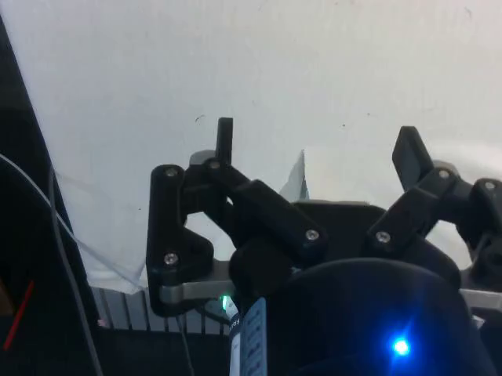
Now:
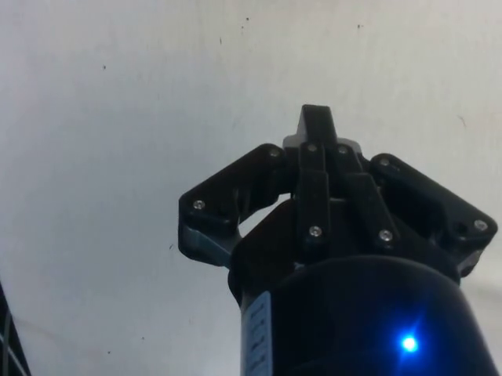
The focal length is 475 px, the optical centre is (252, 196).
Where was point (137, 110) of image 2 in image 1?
out of view
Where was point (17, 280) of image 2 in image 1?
[61, 141]
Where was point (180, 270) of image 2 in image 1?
[205, 139]
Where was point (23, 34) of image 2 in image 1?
out of view
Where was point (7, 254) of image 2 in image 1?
[52, 118]
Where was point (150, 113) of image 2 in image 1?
out of view
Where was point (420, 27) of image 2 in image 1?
out of view
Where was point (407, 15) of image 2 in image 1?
out of view
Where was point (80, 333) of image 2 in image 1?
[116, 191]
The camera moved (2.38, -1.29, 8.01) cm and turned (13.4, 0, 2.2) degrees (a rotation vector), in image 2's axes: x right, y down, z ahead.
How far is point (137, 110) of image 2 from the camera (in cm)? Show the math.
Same point in image 1: out of view, so can't triangulate
Depth ≈ 49.4 cm
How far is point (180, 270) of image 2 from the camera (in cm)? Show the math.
Same point in image 1: (205, 139)
Lens distortion: small
Without the rotation = (205, 139) rotated by (-13.4, 0, -2.2) degrees = (205, 252)
Parallax in x = 205 - 180 = 25 px
Pixels from centre = 205 - 252 = -47 px
Depth = (focal length · move right - pixels from centre · move ahead) / parallax = (475 · 2.38 - (-47) · 8.01) / 25 = (1130.5 - (-376.47)) / 25 = 1506.97 / 25 = 60.3 cm
